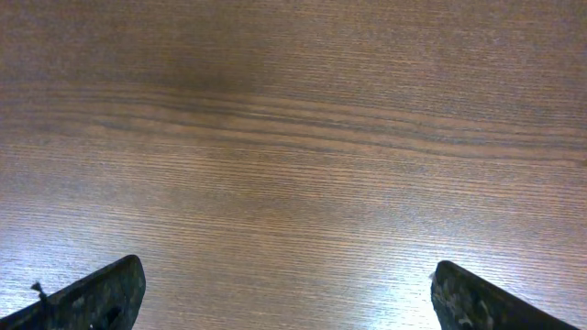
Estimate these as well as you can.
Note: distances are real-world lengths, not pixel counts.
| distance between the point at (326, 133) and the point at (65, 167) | 21.0 cm |
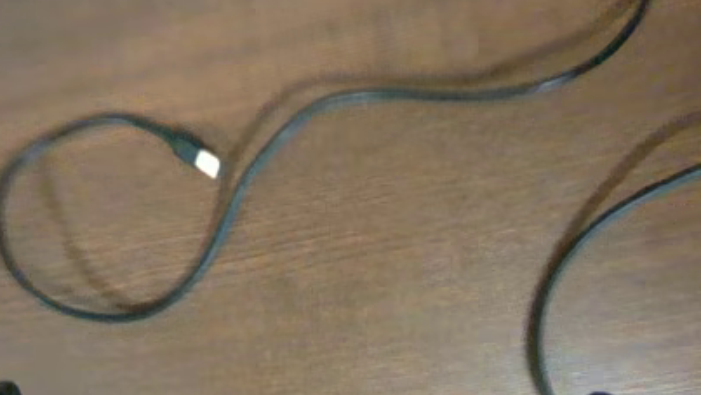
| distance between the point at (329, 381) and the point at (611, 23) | 27.2 cm |
